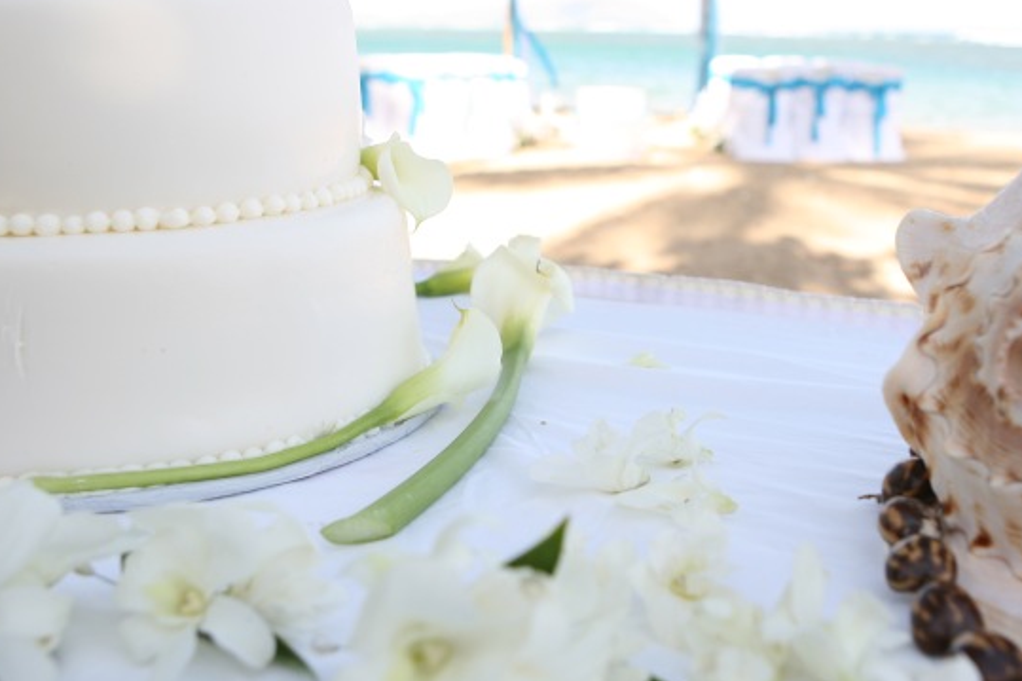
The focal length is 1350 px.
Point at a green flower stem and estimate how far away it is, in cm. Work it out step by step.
Position in the image: (226, 467)
Endpoints: (44, 490), (408, 418)
Size in the image = √((408 − 44)² + (490 − 418)²) = 371 px
Actual size ≈ 15.3 cm
Depth = focal length × actual size ÷ size in the image = 1350 × 15.3 ÷ 371 = 55.7 cm
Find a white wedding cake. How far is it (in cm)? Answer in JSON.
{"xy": [109, 230], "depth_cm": 56.0}
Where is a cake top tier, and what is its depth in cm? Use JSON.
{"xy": [105, 93], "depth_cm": 55.6}
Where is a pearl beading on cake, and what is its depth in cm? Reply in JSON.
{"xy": [110, 220], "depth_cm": 56.0}
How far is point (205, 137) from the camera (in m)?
0.577
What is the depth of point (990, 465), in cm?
44.5
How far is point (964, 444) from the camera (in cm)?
45.5
